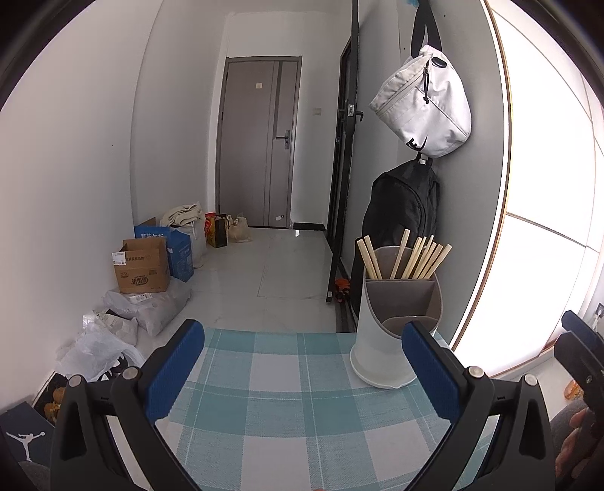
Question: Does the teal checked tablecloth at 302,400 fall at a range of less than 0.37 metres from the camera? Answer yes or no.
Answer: yes

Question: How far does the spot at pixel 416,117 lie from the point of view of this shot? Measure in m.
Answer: 0.38 metres

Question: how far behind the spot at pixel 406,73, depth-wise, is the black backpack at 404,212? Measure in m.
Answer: 0.17 metres

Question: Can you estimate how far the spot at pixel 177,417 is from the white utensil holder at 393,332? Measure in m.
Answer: 0.29 metres

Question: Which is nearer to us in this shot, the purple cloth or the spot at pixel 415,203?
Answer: I can't answer that: there isn't a purple cloth in the photo.

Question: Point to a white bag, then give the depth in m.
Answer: 427,110, 0.37 metres

